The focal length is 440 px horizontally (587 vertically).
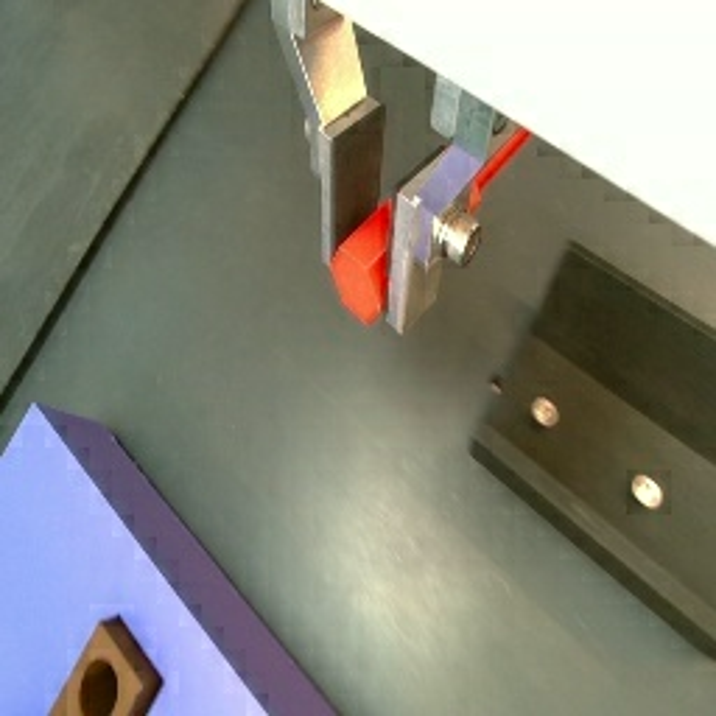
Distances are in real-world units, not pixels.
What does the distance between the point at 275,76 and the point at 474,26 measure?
0.909ft

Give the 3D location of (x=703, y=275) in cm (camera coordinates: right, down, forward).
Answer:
(18.1, -3.3, 22.2)

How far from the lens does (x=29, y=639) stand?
204 mm

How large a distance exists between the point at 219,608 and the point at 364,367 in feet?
0.393

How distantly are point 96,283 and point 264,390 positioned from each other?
14.7 cm

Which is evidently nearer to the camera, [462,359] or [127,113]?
[462,359]

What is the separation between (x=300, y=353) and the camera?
0.861 ft

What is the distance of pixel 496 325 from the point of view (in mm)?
240

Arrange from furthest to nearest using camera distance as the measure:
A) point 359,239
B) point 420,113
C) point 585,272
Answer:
point 420,113 → point 585,272 → point 359,239

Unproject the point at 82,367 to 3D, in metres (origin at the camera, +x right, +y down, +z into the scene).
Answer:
(-0.182, 0.003, 0.296)

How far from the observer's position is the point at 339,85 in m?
0.133

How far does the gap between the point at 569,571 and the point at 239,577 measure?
171 millimetres

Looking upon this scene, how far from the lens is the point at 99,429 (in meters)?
0.266

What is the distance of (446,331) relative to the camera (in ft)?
0.806

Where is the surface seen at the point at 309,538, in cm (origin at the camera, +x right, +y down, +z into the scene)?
(-2.2, 7.3, 23.9)

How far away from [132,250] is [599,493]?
309 millimetres

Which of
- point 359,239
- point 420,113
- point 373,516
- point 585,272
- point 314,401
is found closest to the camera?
point 359,239

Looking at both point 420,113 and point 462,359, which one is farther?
point 420,113

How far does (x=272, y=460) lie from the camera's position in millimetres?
253

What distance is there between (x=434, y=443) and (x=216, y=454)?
0.419 ft

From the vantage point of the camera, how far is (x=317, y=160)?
0.481ft

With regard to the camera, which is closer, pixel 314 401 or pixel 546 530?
pixel 546 530

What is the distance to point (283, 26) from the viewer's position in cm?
12.3
